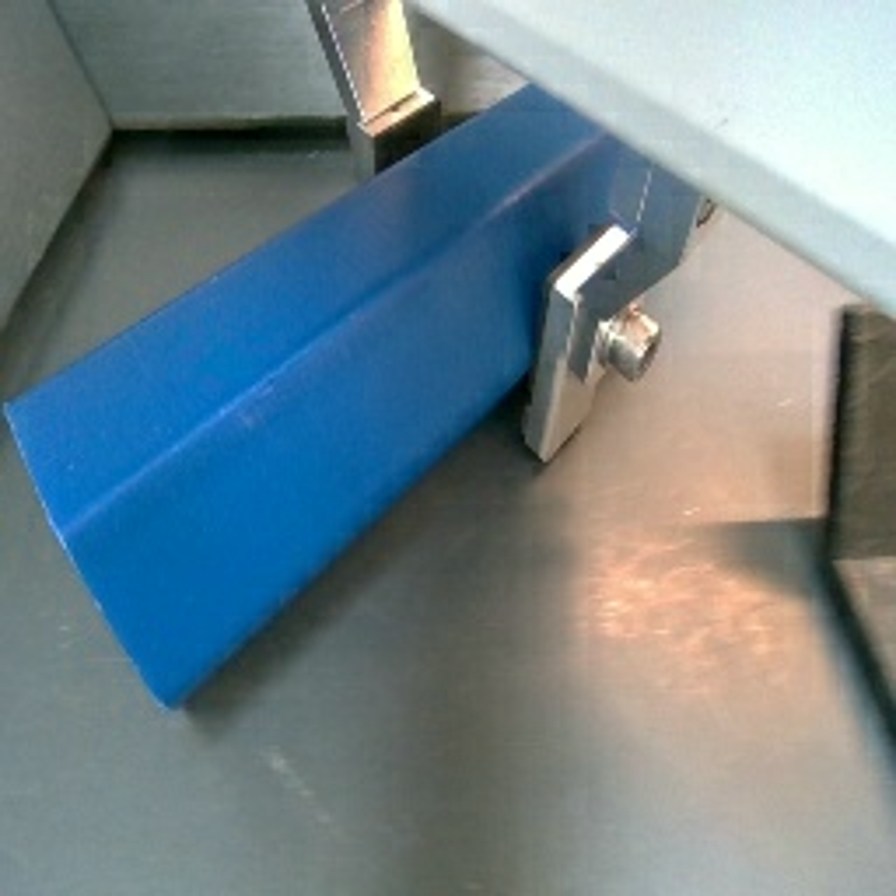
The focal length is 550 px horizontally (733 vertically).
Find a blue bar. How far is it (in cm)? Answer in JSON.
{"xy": [208, 463], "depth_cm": 9.4}
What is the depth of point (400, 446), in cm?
12.2
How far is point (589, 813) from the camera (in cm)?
9.9
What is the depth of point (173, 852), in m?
0.094
